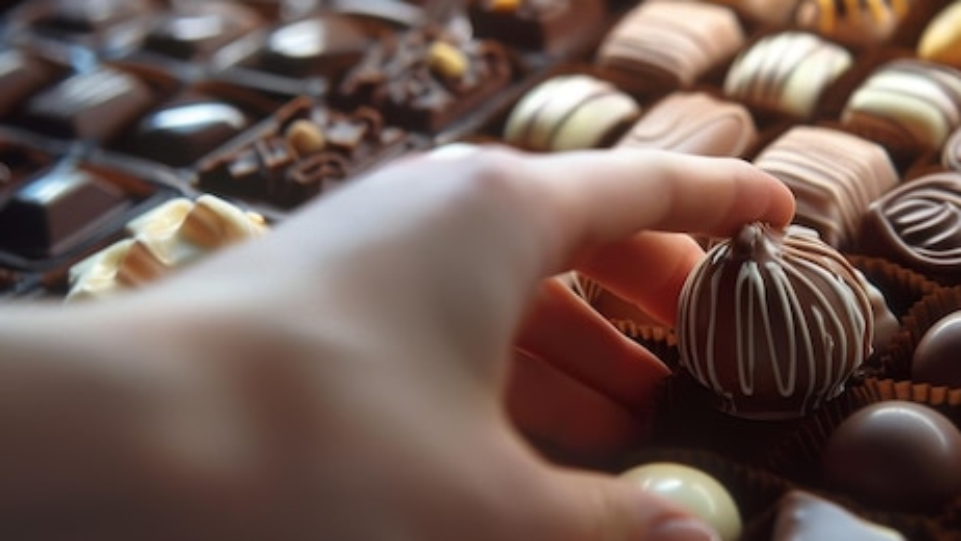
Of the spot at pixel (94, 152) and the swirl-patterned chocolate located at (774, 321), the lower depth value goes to the swirl-patterned chocolate located at (774, 321).
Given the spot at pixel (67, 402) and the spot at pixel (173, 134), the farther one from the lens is the spot at pixel (173, 134).
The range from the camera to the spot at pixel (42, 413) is 10.4 inches.
